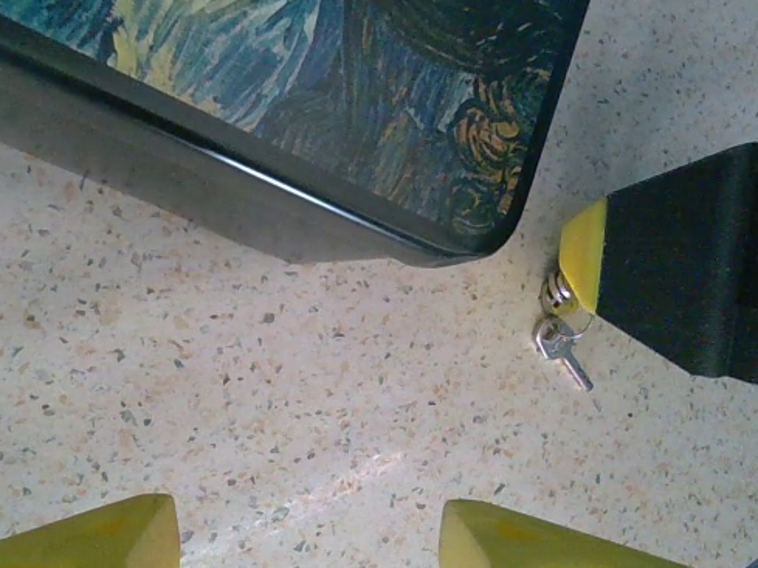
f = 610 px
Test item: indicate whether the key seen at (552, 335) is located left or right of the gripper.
right
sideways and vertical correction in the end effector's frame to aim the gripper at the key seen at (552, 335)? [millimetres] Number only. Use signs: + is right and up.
(93, -41)
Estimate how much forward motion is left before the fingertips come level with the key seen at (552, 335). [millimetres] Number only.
134
